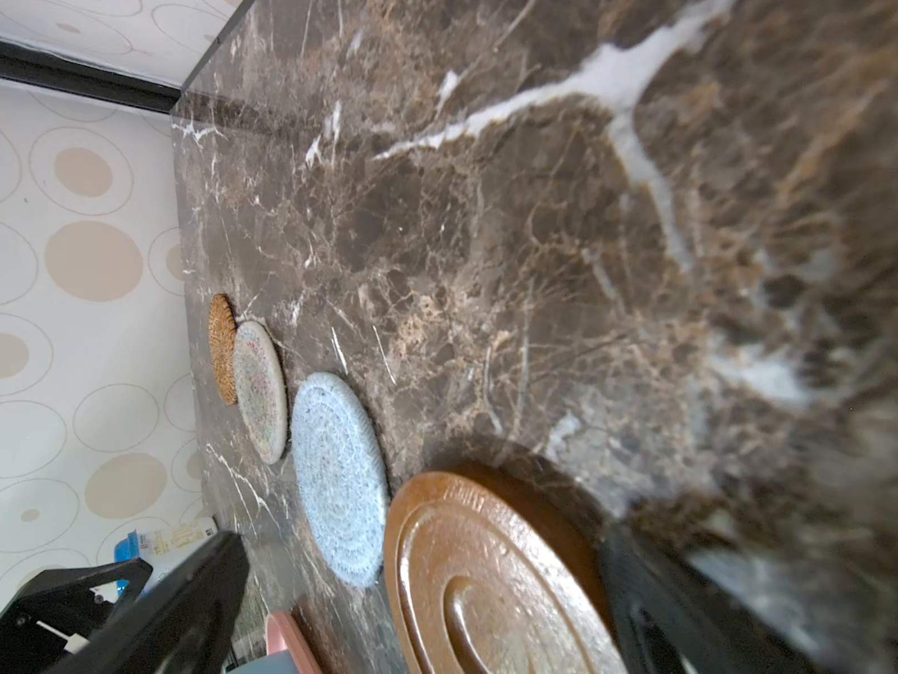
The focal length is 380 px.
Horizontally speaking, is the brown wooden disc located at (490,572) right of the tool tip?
yes

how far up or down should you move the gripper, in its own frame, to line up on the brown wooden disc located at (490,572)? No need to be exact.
down: 0.03 m

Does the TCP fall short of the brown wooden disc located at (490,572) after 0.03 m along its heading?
no

